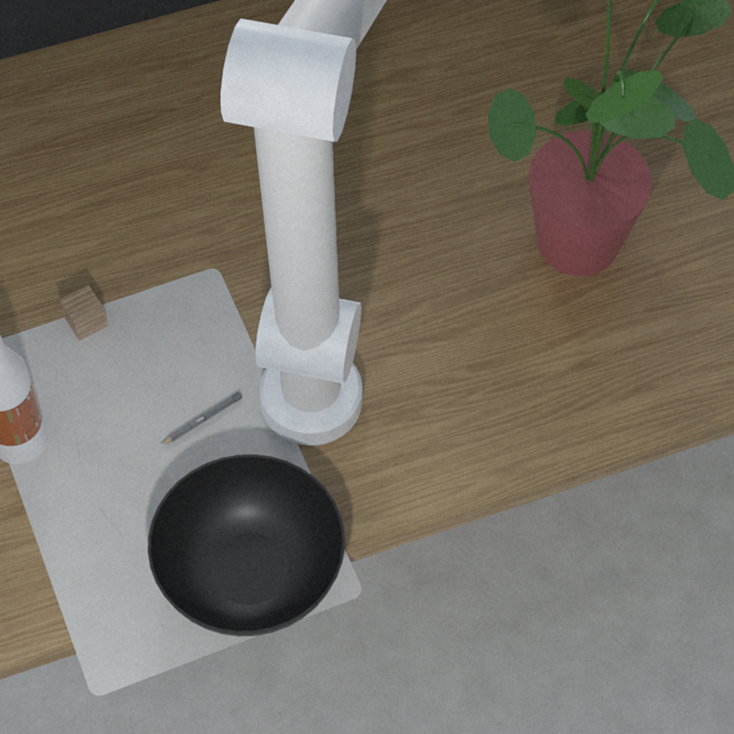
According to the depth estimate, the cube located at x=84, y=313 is 1.9 m from the camera.
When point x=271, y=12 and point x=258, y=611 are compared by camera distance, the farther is point x=271, y=12.
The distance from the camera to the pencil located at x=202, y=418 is 1.9 m.
